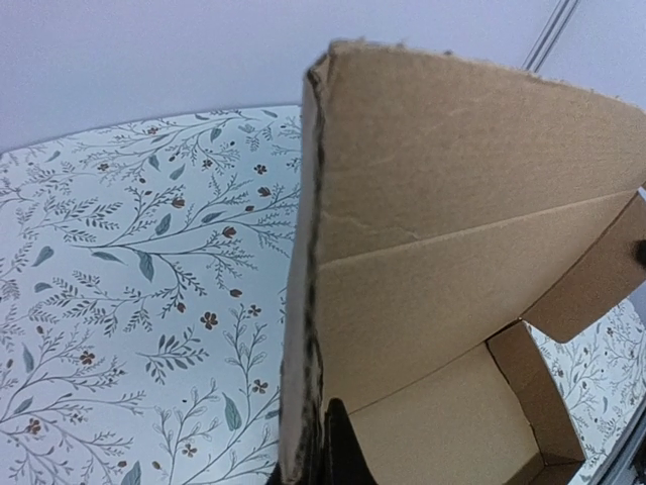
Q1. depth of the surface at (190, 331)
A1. Depth: 0.302 metres.

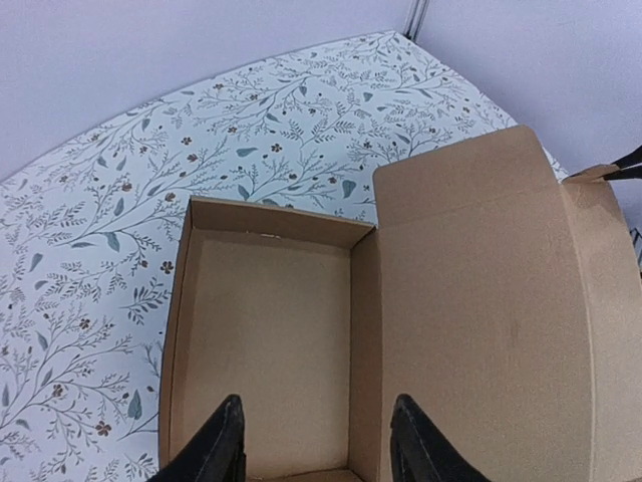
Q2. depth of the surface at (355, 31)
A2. Depth: 0.702 metres.

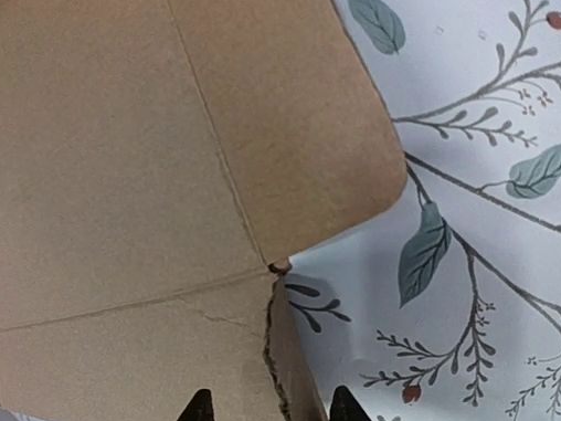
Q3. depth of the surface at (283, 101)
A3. Depth: 0.102 metres.

